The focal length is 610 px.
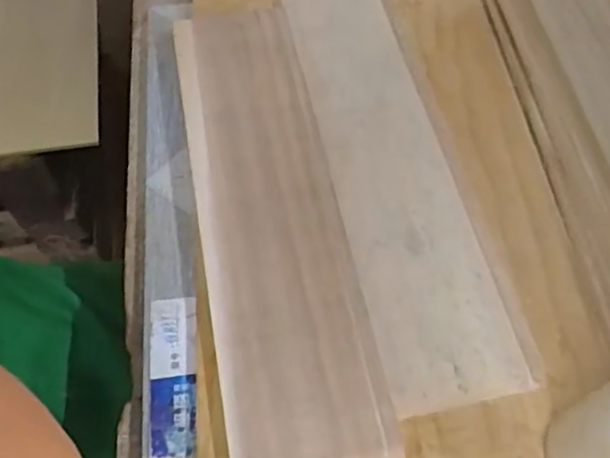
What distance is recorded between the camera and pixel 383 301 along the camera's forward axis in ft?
1.252

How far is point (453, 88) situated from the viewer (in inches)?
19.29

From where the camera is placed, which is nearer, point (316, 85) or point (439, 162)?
point (439, 162)

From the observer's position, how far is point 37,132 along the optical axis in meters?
1.160

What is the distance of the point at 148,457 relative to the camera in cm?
34.9

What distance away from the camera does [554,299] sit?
386 mm

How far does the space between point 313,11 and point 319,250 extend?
0.782ft

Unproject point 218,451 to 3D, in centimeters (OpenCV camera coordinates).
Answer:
(-4.9, 12.5, 34.3)

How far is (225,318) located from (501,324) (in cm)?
17.0

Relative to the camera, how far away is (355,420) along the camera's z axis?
338 millimetres

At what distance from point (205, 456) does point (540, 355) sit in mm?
208

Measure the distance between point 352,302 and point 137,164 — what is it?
204 mm

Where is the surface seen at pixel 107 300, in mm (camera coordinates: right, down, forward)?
(-153, 55, 479)

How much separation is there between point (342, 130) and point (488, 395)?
21.5 cm

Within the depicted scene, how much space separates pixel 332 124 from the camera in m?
0.460

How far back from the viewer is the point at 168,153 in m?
0.478

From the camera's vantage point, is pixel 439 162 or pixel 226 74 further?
pixel 226 74

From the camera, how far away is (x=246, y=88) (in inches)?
18.92

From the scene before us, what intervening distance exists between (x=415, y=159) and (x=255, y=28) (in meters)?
0.189

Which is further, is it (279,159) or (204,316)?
(279,159)

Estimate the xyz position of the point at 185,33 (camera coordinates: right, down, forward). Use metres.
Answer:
(-0.097, -0.159, 0.508)

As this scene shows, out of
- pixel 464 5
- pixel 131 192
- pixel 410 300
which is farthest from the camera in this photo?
pixel 464 5

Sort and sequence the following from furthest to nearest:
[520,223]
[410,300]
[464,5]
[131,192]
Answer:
[464,5] → [131,192] → [520,223] → [410,300]
